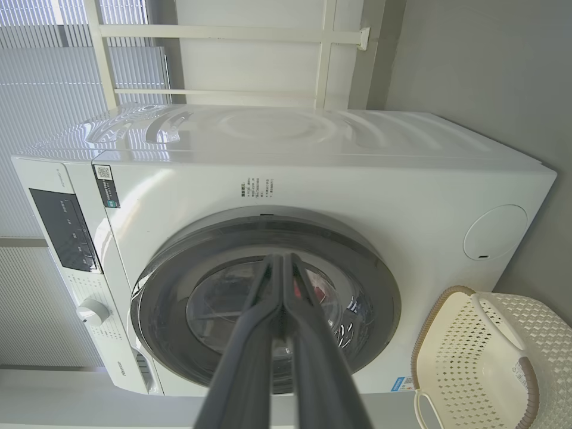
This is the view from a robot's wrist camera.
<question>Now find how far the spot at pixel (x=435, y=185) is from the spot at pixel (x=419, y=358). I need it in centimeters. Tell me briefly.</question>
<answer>Around 36.1 cm, point to point.</answer>
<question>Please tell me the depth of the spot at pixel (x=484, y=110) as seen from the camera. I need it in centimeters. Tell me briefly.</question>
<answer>Close to 57.2 cm.</answer>
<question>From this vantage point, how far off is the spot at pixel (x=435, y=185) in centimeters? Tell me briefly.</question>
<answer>Maybe 39.4 cm.</answer>
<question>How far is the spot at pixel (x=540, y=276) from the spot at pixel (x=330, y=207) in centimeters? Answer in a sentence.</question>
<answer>I'd say 34.9 cm.</answer>
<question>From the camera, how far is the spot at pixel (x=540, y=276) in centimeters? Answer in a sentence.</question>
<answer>It's about 44.8 cm away.</answer>
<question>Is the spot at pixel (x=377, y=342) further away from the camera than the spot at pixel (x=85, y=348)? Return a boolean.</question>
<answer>False</answer>
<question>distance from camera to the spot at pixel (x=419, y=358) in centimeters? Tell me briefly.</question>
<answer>Roughly 56.1 cm from the viewpoint.</answer>
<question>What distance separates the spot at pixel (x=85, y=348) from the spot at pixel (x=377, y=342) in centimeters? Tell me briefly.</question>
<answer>Somewhere around 163.9 cm.</answer>
